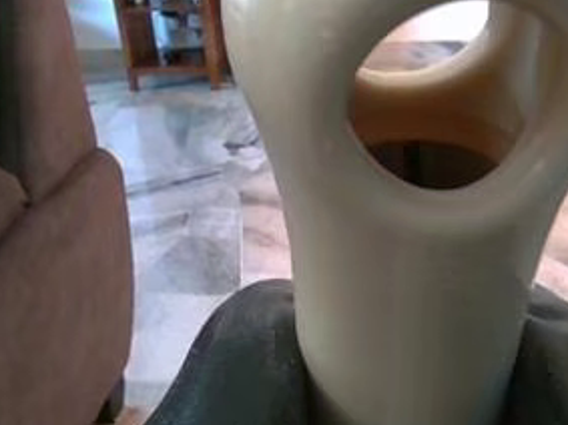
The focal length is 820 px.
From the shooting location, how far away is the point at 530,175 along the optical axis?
0.06 metres

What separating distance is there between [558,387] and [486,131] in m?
0.02

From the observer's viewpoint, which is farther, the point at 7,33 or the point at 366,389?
the point at 7,33

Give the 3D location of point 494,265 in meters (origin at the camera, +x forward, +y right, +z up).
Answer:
(0.063, 0.017, -0.004)

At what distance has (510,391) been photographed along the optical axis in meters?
0.07

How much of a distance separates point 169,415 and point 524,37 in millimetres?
46

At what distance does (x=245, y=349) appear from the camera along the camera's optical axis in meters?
0.08

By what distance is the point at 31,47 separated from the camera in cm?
99.8

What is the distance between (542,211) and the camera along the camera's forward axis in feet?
0.21

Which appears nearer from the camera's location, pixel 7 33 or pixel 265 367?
pixel 265 367

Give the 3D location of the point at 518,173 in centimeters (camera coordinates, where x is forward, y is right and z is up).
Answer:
(6.1, 1.8, 0.3)

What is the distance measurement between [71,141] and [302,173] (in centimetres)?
105.6

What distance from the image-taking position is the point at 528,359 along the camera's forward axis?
0.248 ft

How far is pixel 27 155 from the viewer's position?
3.268 ft

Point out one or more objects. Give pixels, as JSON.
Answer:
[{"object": "broom handle", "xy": [428, 183]}]

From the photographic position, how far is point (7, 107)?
98.0 cm
